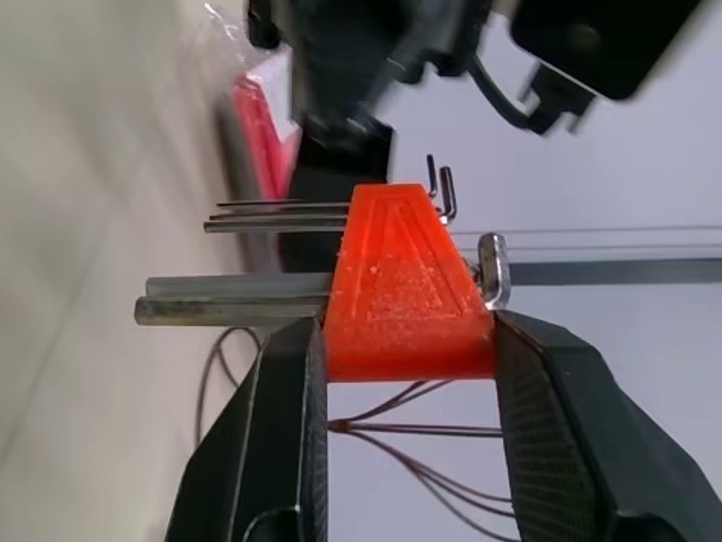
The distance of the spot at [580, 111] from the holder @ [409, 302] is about 127mm.
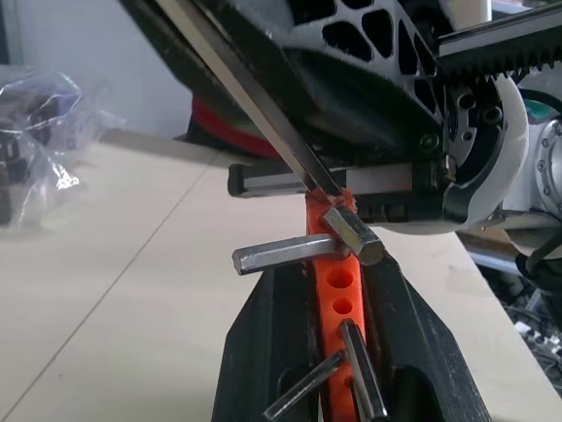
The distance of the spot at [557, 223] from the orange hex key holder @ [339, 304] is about 178mm.
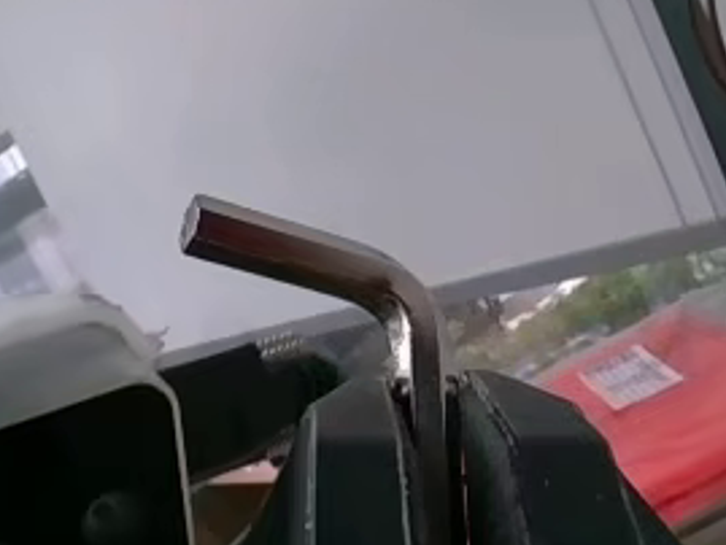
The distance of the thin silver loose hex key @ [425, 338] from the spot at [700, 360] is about 484mm.
